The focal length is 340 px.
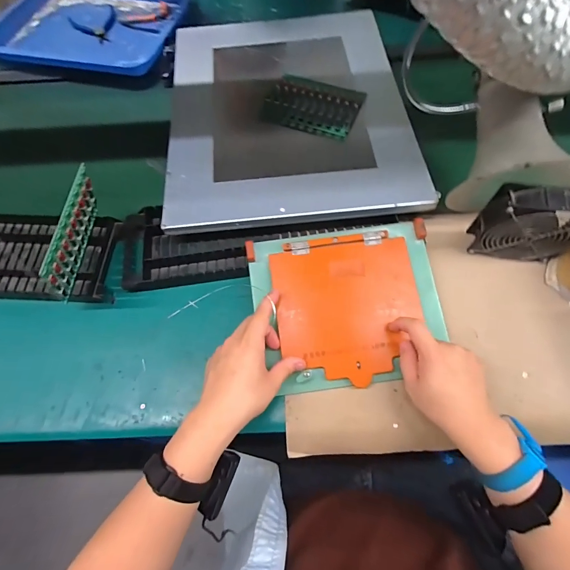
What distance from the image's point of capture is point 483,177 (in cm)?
42.7

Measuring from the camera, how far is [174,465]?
0.355 meters

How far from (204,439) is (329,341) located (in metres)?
0.196

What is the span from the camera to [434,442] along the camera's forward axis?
0.429 metres

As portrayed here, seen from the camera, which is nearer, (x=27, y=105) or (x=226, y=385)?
(x=226, y=385)

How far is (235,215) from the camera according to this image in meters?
0.518

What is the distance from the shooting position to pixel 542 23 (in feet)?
0.918

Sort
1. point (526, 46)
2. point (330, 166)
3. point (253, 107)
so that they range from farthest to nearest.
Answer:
point (253, 107) > point (330, 166) > point (526, 46)

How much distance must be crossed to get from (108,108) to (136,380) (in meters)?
0.888

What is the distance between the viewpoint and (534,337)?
0.461 meters

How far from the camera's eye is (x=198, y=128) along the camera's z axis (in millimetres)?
591

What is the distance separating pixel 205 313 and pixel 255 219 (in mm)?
161

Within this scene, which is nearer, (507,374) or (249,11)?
(507,374)

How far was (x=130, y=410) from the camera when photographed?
0.454 metres

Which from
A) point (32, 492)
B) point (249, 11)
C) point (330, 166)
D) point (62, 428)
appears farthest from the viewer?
point (32, 492)

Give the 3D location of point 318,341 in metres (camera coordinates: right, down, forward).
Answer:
(0.046, 0.076, 0.459)

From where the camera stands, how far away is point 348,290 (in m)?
0.470

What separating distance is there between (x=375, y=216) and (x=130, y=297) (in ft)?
1.318

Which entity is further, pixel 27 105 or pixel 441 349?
pixel 27 105

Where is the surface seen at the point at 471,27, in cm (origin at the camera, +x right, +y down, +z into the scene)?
(15.0, -20.7, 27.1)

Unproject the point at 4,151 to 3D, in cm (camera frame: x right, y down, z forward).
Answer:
(-69.8, -33.4, 84.1)

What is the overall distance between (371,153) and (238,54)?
0.368 m

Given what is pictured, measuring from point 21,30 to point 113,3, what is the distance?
229 mm
